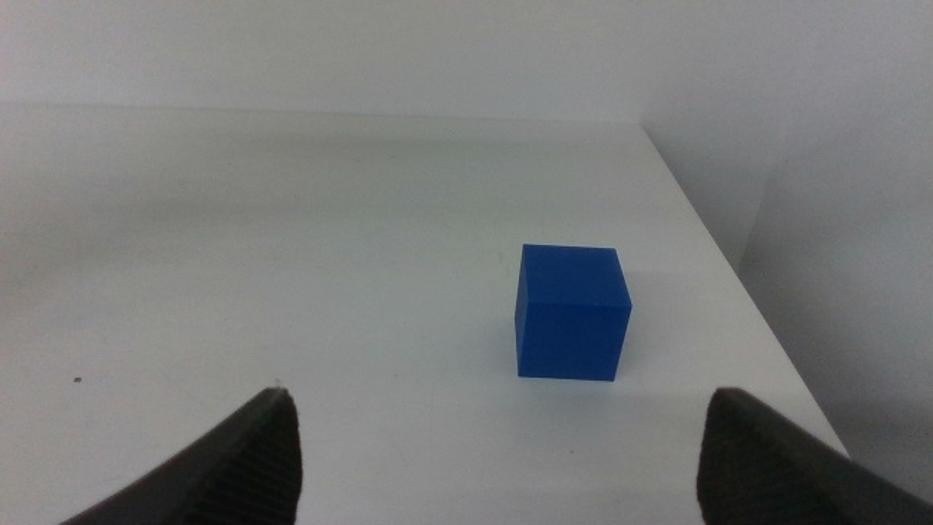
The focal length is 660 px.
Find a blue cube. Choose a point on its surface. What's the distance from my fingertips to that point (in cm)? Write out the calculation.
Where the fingertips would meet: at (497, 443), depth ~ 11.9 cm
Blue cube: at (573, 309), depth ~ 30.6 cm
Forward = object depth - fingertip depth = 30.6 - 11.9 = 18.7 cm
Right of the fingertips ~ 4.7 cm
Down from the fingertips ~ -1.2 cm
Straight-line distance = sqrt(forward**2 + right**2 + down**2) = sqrt(18.7**2 + 4.7**2 + (-1.2)**2) = 19.3 cm
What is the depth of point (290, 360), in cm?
33.4
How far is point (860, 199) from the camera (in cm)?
53.1
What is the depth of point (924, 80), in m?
0.47
